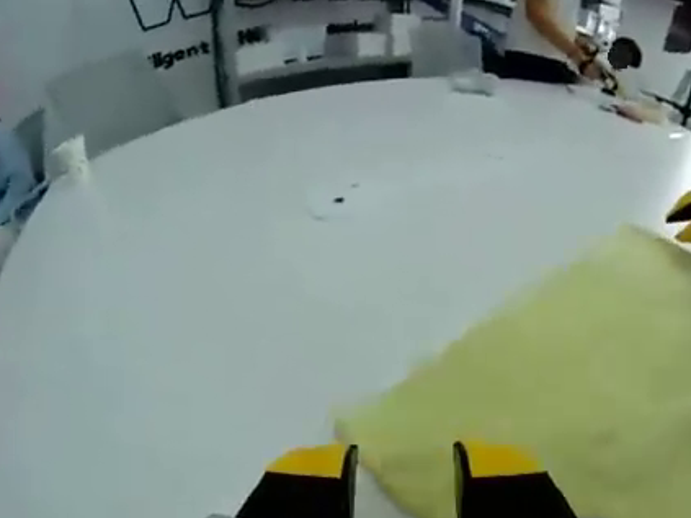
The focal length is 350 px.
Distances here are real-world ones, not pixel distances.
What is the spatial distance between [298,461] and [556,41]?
1.564 metres

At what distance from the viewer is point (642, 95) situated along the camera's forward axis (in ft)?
3.913

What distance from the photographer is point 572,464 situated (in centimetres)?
12.0

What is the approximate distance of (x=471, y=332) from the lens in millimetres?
196

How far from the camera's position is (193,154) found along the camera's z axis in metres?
0.506

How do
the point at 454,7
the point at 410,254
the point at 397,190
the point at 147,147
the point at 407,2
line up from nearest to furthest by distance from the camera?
1. the point at 410,254
2. the point at 397,190
3. the point at 147,147
4. the point at 454,7
5. the point at 407,2

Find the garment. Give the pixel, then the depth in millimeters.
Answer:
[605,388], 149 millimeters

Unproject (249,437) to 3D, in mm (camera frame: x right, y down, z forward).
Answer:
(-54, 90, 160)

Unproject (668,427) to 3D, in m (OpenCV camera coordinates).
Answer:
(0.188, 0.100, 0.120)

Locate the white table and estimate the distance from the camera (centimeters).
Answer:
(177, 322), 22.6 centimeters

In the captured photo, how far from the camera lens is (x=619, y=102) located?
1.069 metres

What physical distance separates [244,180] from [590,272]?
37.5 cm

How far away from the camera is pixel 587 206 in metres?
0.319

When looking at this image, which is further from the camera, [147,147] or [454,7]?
[454,7]

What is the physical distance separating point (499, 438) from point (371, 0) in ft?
9.729

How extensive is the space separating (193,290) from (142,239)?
125 mm

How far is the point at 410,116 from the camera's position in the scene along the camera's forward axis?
0.578 meters

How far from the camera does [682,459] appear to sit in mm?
101
